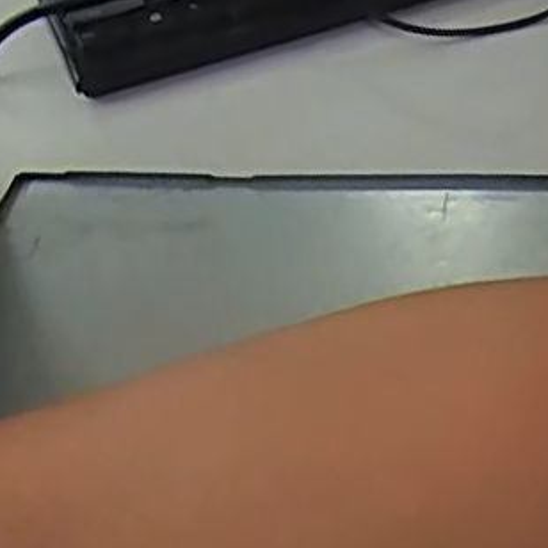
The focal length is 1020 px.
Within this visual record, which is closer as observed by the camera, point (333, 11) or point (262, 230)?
point (262, 230)

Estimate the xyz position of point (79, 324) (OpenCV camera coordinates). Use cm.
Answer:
(-7.1, 1.9, 38.6)

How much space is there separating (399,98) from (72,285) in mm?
163

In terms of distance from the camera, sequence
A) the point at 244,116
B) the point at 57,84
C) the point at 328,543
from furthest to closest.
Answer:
the point at 57,84 > the point at 244,116 > the point at 328,543

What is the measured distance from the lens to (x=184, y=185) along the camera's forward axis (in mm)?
430

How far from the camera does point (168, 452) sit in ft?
0.597

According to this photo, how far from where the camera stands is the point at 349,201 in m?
0.412

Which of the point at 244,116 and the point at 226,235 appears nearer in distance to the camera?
the point at 226,235

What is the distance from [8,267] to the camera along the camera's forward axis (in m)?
0.410

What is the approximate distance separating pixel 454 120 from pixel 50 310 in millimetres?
193

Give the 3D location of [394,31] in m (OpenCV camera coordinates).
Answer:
(0.058, -0.117, 0.491)

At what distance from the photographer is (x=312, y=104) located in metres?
0.440

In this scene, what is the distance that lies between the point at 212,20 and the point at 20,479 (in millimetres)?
349

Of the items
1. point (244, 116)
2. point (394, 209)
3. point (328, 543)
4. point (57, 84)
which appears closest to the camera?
point (328, 543)

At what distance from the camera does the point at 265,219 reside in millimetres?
409

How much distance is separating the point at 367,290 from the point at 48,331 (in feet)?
0.388

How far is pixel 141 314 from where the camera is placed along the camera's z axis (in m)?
0.384

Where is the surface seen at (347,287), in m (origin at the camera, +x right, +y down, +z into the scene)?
(0.028, 0.005, 0.387)

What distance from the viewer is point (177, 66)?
0.479m

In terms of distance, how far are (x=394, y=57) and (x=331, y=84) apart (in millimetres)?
43

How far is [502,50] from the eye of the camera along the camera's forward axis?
490mm

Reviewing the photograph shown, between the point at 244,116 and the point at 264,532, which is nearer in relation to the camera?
the point at 264,532

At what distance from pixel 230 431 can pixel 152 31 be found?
344 mm
